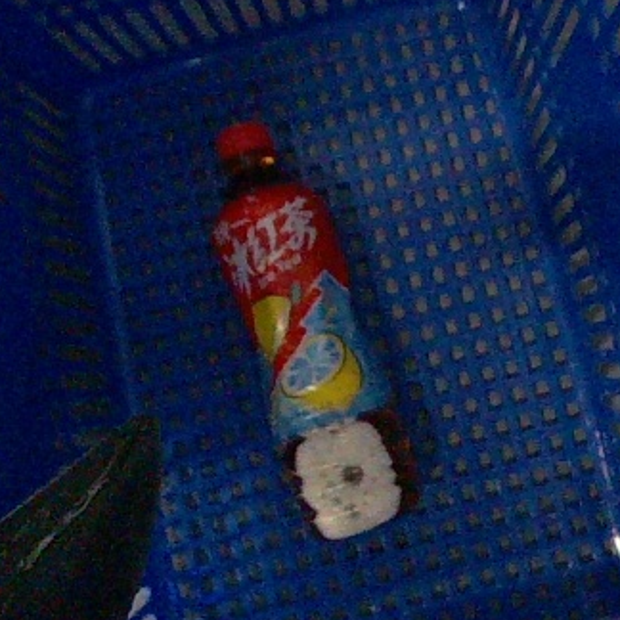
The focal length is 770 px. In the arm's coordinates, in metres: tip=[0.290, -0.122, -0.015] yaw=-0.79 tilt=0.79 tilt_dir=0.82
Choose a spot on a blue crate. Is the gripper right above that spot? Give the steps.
Blue crate: pixel (596, 94)
Where the gripper would land: (432, 472)
Offset right in the image ≈ 0.065 m
Offset up in the image ≈ 0.152 m
Image right, in the arm's axes = (cos(yaw), sin(yaw)) = (cos(-0.79), sin(-0.79)) = (0.704, -0.710)
Image up, in the arm's axes = (-sin(yaw), cos(yaw)) = (0.710, 0.704)
Move = offset right × image right + offset up × image up = 0.065 × (0.704, -0.710) + 0.152 × (0.710, 0.704) = (0.154, 0.061) m
Target = tip + move = (0.290, -0.122) + (0.154, 0.061) = (0.444, -0.061) m
Distance to move = √(0.154² + 0.061²) = 0.166 m
Lined up (within 0.02 m)? 0.166 ≥ 0.02, so no
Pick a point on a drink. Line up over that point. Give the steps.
Drink: pixel (299, 353)
Where the gripper would land: (432, 472)
Offset right in the image ≈ -0.066 m
Offset up in the image ≈ 0.054 m
Image right, in the arm's axes = (cos(yaw), sin(yaw)) = (cos(-0.79), sin(-0.79)) = (0.704, -0.710)
Image up, in the arm's axes = (-sin(yaw), cos(yaw)) = (0.710, 0.704)
Move = offset right × image right + offset up × image up = -0.066 × (0.704, -0.710) + 0.054 × (0.710, 0.704) = (-0.008, 0.085) m
Target = tip + move = (0.290, -0.122) + (-0.008, 0.085) = (0.282, -0.037) m
Distance to move = √((-0.008)² + 0.085²) = 0.085 m
Lined up before the move (within 0.02 m)? 0.085 ≥ 0.02, so no
